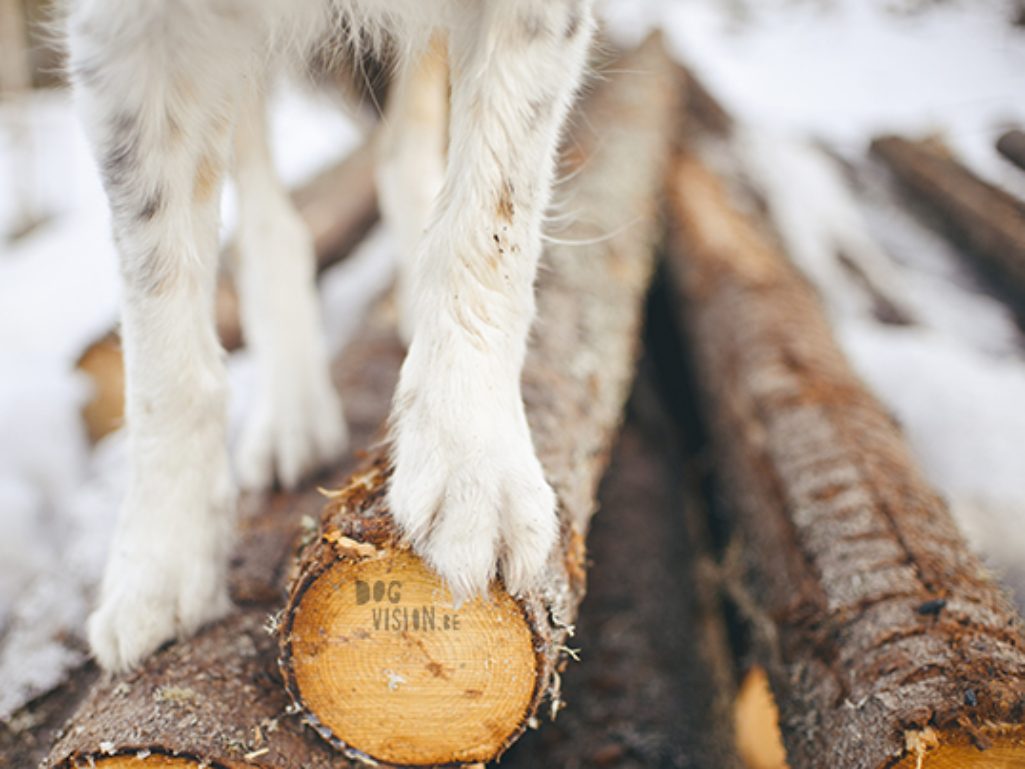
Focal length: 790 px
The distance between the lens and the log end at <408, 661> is 34 cm.
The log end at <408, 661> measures 12 cm across.
